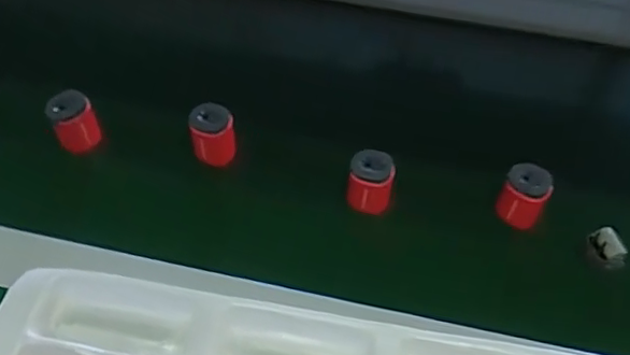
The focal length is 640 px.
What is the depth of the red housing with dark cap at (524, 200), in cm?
45.3
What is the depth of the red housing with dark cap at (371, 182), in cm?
45.6
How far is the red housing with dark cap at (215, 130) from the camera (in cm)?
47.7
